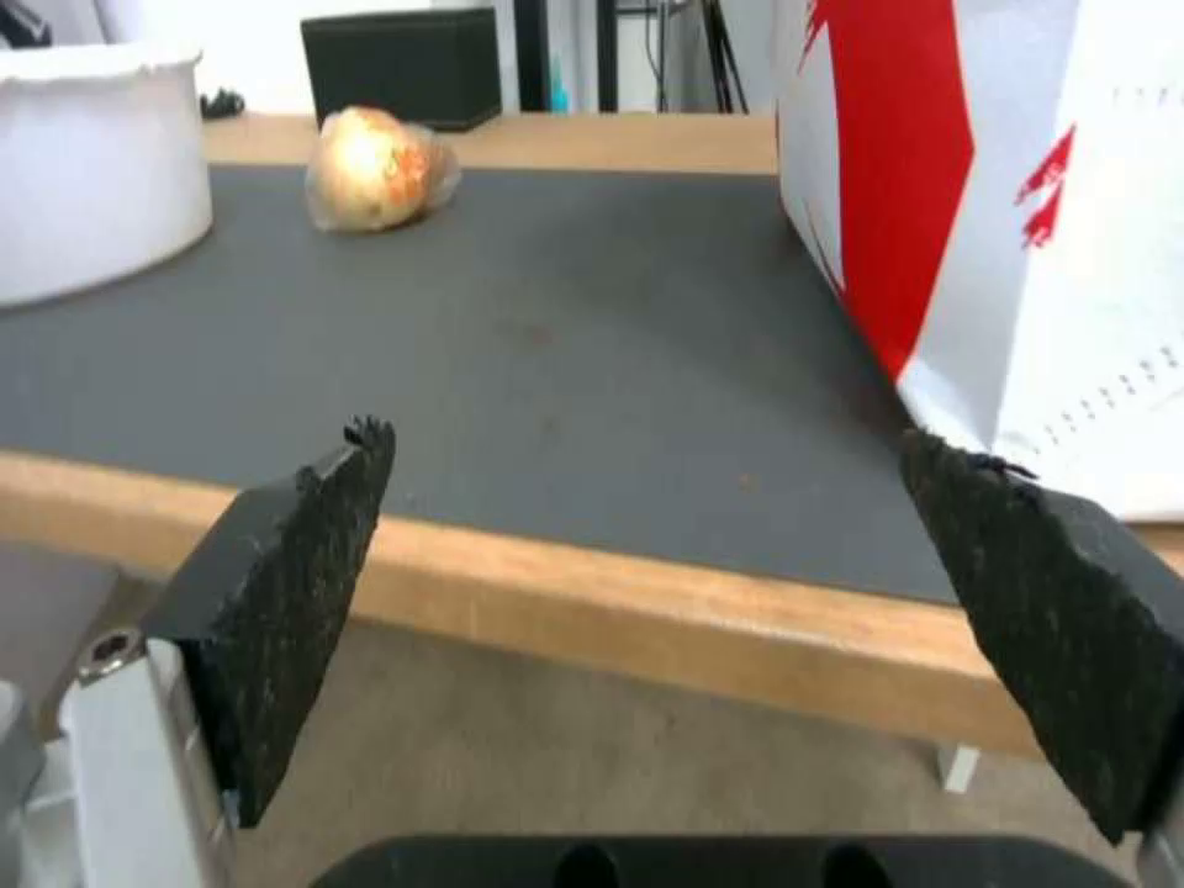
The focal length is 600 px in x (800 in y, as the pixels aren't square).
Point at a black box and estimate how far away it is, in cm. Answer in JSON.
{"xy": [421, 65], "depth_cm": 69.2}
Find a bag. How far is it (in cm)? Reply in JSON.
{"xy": [981, 152], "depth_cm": 16.9}
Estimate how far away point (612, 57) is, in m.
1.451
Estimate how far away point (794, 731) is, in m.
1.060
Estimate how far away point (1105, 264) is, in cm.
16.3
